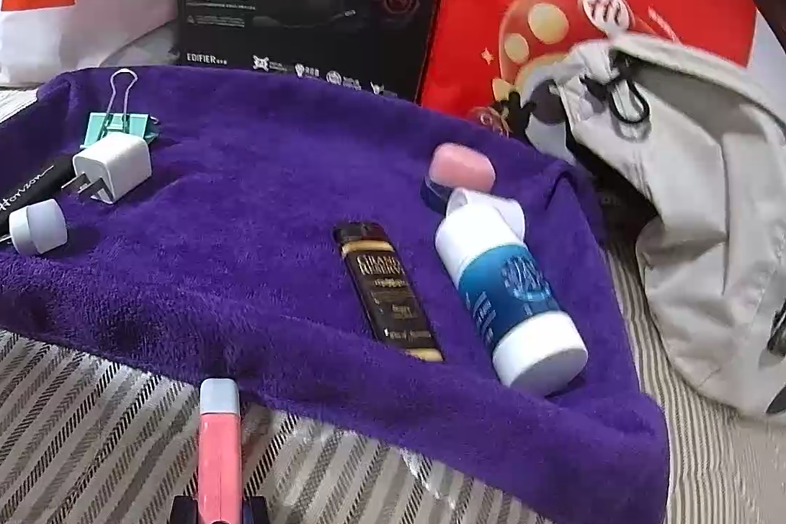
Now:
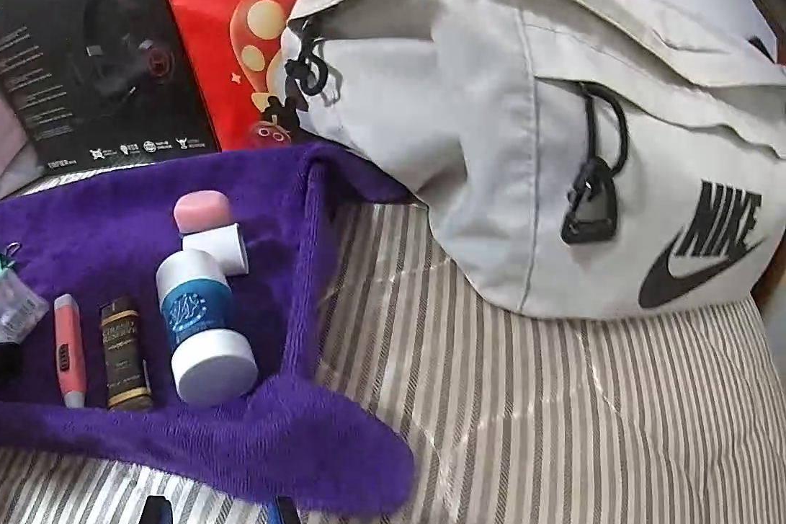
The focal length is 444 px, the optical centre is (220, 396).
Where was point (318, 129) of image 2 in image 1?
[603, 152]
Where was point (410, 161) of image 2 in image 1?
[679, 226]
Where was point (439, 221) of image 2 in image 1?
[658, 281]
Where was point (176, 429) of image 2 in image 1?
[569, 427]
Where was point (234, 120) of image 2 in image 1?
[460, 94]
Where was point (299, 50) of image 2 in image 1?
[608, 76]
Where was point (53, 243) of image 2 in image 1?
[215, 132]
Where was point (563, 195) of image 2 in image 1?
[773, 313]
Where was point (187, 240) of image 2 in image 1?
[471, 195]
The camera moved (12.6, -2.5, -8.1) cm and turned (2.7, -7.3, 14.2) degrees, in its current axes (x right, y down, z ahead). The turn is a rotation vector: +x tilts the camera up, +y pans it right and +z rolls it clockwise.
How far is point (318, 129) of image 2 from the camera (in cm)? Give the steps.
Same point in image 1: (603, 152)
Lens distortion: too large to triangulate
Depth by eye ≈ 20.1 cm
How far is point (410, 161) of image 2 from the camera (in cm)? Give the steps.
Same point in image 1: (679, 226)
Lens distortion: too large to triangulate
Depth by eye ≈ 17.2 cm
